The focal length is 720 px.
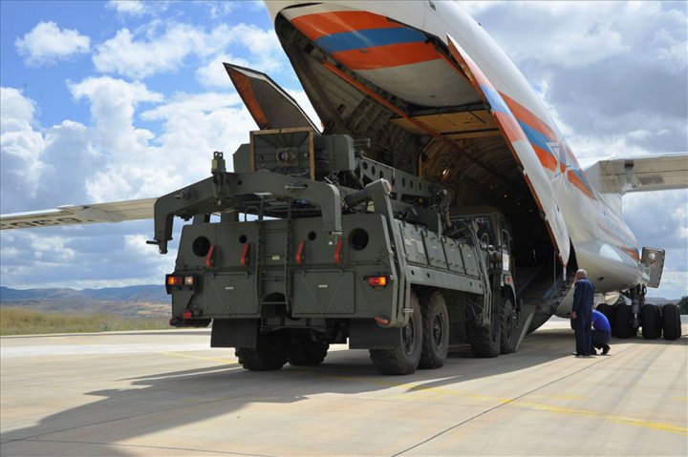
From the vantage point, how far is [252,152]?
891 cm

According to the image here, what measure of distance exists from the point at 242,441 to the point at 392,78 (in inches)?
281

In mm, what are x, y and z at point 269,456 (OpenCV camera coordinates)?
(-428, 1319, 4160)

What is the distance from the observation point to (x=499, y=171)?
14.9m

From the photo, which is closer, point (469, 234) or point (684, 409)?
point (684, 409)

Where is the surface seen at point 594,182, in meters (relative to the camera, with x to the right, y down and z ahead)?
(6.22, -1.14, 17.84)

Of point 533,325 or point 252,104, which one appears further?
point 533,325

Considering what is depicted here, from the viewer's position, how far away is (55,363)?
39.7ft

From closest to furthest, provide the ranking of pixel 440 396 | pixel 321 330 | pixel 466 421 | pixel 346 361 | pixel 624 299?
pixel 466 421
pixel 440 396
pixel 321 330
pixel 346 361
pixel 624 299

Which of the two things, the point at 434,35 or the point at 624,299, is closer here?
the point at 434,35

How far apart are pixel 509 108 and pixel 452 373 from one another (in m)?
4.63

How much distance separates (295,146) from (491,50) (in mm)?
4597

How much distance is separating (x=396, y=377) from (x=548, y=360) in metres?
3.81

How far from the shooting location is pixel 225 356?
13375mm

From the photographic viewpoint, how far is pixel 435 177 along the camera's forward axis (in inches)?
511

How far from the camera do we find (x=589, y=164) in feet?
60.4

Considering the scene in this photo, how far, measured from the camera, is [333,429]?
4.97 meters

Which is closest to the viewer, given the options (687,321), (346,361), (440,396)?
(440,396)

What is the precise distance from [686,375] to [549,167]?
185 inches

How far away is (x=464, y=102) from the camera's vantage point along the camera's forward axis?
11227 mm

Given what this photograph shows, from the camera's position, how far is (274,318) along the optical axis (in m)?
8.70

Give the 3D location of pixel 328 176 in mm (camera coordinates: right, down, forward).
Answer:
(-193, -631, 8805)

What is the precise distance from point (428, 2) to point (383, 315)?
447 centimetres
